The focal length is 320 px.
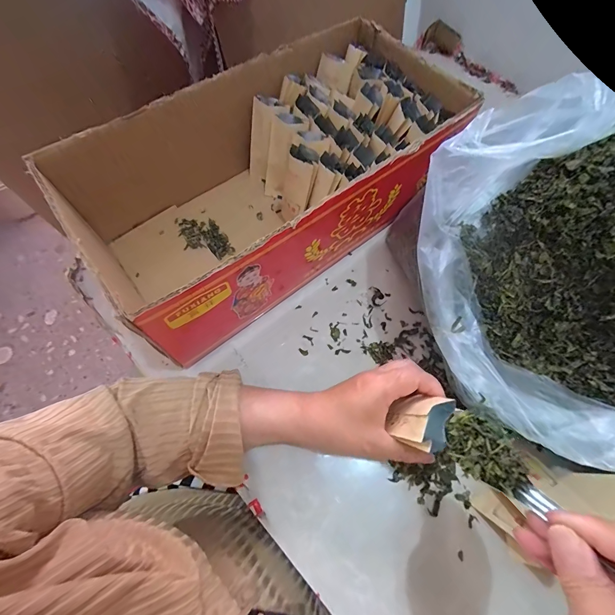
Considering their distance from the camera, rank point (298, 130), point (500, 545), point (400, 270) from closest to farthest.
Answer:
point (500, 545)
point (298, 130)
point (400, 270)

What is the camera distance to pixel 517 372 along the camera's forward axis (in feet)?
0.966

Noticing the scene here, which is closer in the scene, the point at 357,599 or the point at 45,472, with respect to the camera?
the point at 45,472

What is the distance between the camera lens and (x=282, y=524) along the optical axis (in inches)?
12.37

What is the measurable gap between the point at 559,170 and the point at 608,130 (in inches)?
1.67

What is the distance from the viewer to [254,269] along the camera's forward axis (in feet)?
0.989

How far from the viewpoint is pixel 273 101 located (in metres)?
0.422

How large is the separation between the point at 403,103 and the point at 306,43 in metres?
0.154

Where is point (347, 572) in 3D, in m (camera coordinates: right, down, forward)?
(0.037, 0.247, 0.302)

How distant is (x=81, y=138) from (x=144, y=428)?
0.291 meters

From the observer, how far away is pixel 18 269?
4.053ft

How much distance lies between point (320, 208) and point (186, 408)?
8.54 inches

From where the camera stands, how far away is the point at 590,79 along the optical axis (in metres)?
0.263

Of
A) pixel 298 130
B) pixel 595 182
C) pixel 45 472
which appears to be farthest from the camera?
pixel 298 130

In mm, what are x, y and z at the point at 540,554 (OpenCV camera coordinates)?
(142, 151, 197)

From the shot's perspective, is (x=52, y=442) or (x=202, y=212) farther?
(x=202, y=212)

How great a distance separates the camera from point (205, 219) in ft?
1.536

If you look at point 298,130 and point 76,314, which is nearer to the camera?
point 298,130

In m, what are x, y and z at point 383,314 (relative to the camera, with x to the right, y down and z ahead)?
(0.097, 0.009, 0.409)

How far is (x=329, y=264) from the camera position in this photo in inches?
16.72

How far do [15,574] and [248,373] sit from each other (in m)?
0.231

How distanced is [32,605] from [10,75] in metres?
0.407

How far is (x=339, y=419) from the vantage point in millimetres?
279
